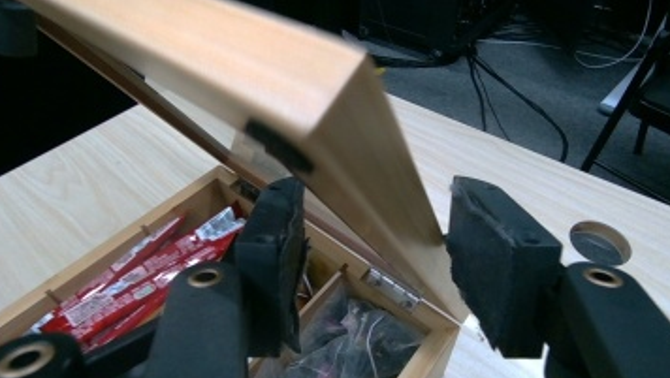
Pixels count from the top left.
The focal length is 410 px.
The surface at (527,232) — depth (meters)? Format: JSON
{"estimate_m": 0.07}
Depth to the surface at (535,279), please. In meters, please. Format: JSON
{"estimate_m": 0.07}
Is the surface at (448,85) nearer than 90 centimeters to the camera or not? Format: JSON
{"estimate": false}
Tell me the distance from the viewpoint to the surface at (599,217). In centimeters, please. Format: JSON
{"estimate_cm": 38}
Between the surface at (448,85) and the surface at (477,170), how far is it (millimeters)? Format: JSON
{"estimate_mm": 1320}
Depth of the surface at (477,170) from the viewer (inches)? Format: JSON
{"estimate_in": 17}
